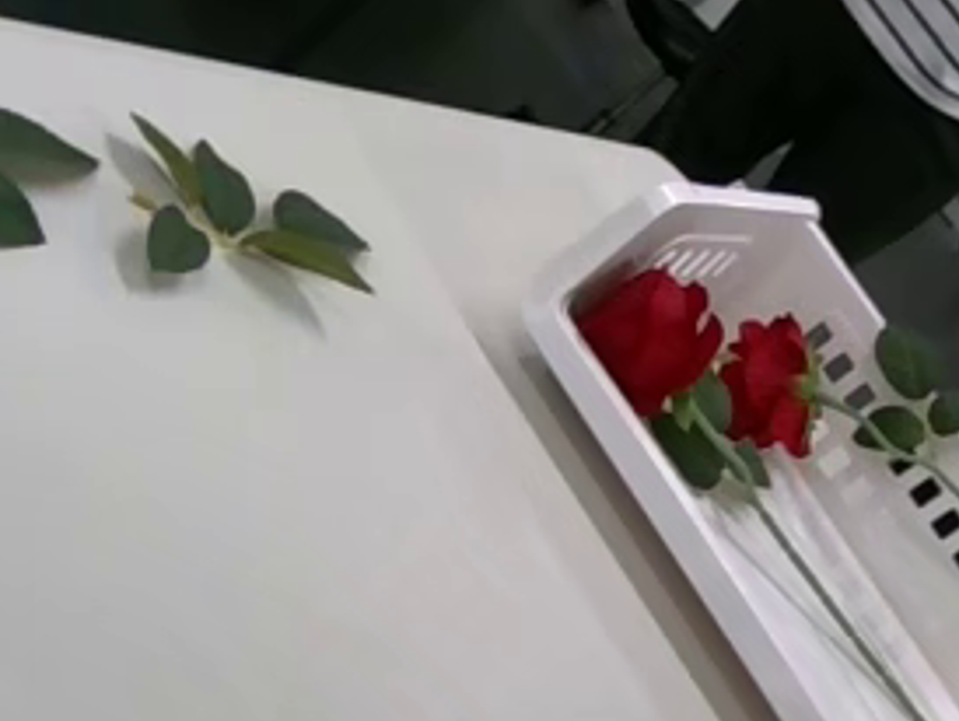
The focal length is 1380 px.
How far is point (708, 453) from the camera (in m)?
0.762
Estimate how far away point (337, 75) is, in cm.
252.0
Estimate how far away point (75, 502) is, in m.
0.446
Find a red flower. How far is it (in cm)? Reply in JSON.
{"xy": [652, 337], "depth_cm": 72.2}
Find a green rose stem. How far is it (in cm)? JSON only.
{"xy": [740, 477], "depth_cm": 76.8}
